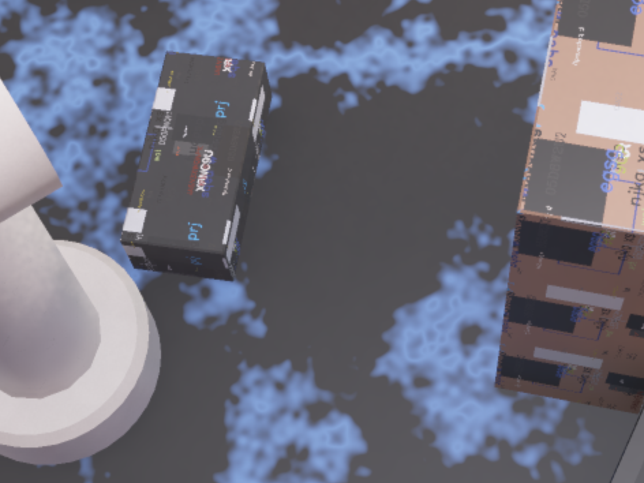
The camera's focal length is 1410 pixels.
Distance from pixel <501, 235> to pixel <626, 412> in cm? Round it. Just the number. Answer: 9
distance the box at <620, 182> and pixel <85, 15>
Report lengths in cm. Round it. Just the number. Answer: 33
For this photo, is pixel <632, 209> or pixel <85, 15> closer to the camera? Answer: pixel <632, 209>
